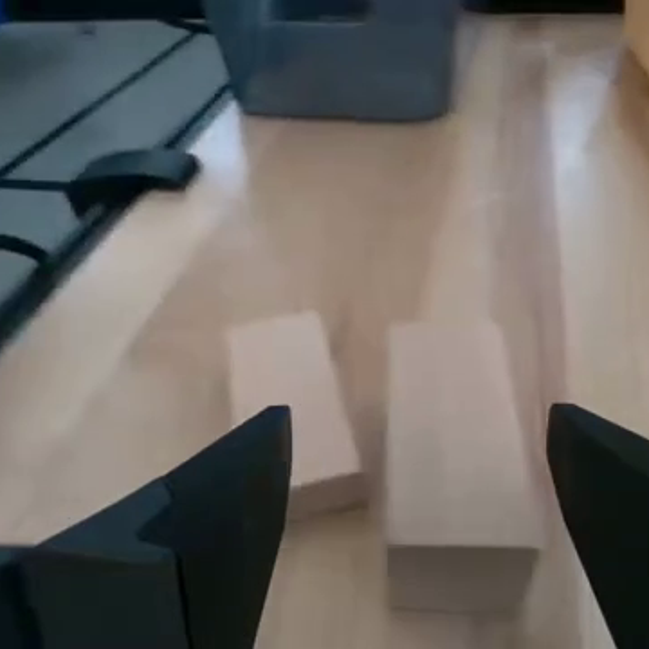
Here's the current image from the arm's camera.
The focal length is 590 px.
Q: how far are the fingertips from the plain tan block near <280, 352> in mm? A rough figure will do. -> 68
